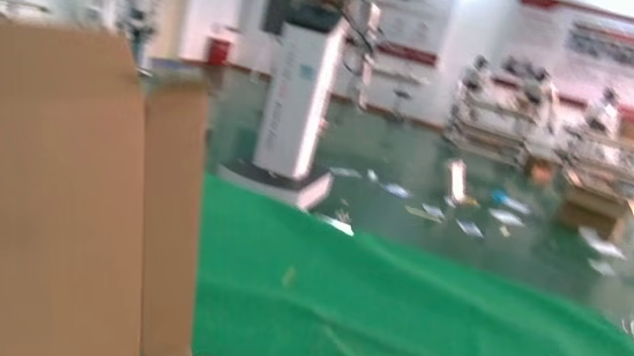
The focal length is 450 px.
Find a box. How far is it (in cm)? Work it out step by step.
Location: (593, 206)
Edge pixels: (589, 226), (604, 185)
Span in the image = √((604 - 589)² + (226 - 185)²) = 44 px
Physical span ≈ 40.4 cm
Distance = focal length · physical span / span in the image = 450 · 40.4 / 44 = 413.2 cm
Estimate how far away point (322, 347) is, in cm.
51.2
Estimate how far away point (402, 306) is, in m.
0.639
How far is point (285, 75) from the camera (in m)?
2.538
